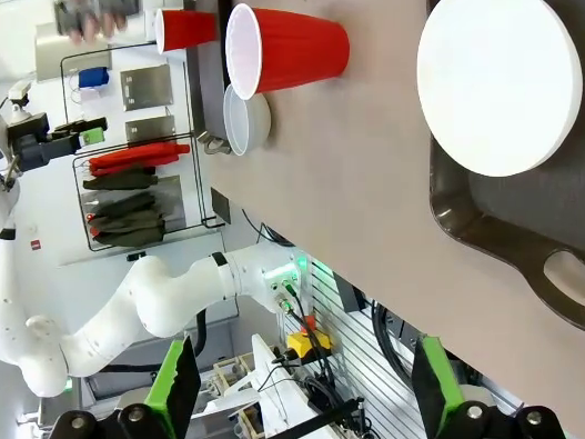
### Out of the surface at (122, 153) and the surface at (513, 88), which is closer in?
The surface at (513, 88)

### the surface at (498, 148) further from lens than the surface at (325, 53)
No

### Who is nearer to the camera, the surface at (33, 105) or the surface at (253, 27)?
The surface at (253, 27)

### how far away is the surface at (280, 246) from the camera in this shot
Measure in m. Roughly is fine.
Around 0.98 m

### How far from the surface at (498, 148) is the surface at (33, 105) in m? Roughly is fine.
Around 3.78 m

